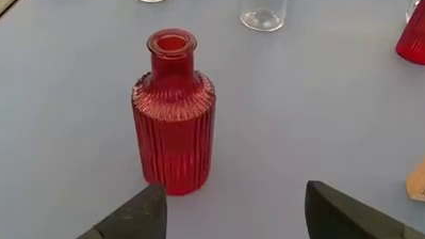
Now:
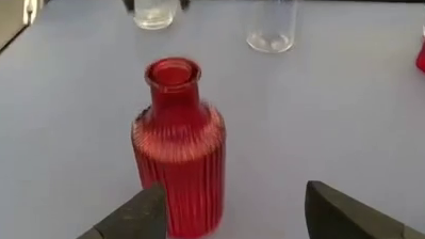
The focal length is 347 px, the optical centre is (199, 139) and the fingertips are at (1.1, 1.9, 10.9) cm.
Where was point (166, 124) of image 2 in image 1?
[164, 88]
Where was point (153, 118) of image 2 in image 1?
[152, 83]
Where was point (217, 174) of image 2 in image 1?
[206, 133]
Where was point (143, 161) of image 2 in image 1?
[141, 120]
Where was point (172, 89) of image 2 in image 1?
[170, 57]
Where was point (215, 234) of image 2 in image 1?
[203, 190]
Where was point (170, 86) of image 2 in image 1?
[169, 54]
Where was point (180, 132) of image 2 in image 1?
[175, 96]
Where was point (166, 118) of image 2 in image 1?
[164, 83]
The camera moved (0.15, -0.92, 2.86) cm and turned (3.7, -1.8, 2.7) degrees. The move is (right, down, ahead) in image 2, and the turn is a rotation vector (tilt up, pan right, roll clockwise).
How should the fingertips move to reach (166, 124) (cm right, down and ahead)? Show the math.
In image 1: (164, 88)
Lens distortion: small
Corrected for the turn = (164, 88) rotated by (-3.7, 1.8, -2.7) degrees = (173, 112)
Parallax in y = 112 - 124 = -12 px
Pixels from centre = 112 - 139 = -27 px
Depth = (focal length × move down - pixels from centre × move ahead) / parallax = (347 × (-0.92) - (-27) × 2.86) / (-12) = (-319.24 - (-77.22)) / (-12) = -242.02 / (-12) = 20.2 cm
Right of the camera = (x - centre x) × depth / focal length = (166 - 199) × 20.2 / 347 = -1.9 cm
Down from the camera = (y - centre y) × depth / focal length = (124 - 139) × 20.2 / 347 = -0.9 cm
From the fingertips = (right, down, depth) - fingertips = (-1.9, -0.9, 20.2) - (1.1, 1.9, 10.9) = (-3.0, -2.8, 9.3) cm
Is that point where the fingertips would close? no
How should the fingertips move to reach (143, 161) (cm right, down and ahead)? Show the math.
In image 1: (141, 120)
Lens distortion: small
Corrected for the turn = (141, 120) rotated by (-3.7, 1.8, -2.7) degrees = (152, 145)
Parallax in y = 145 - 161 = -16 px
Pixels from centre = 145 - 139 = 6 px
Depth = (focal length × move down - pixels from centre × move ahead) / parallax = (347 × (-0.92) - 6 × 2.86) / (-16) = (-319.24 - 17.16) / (-16) = -336.4 / (-16) = 21.0 cm
Right of the camera = (x - centre x) × depth / focal length = (143 - 199) × 21.0 / 347 = -3.4 cm
Down from the camera = (y - centre y) × depth / focal length = (161 - 139) × 21.0 / 347 = 1.3 cm
From the fingertips = (right, down, depth) - fingertips = (-3.4, 1.3, 21.0) - (1.1, 1.9, 10.9) = (-4.5, -0.6, 10.1) cm
Is that point where the fingertips would close? no
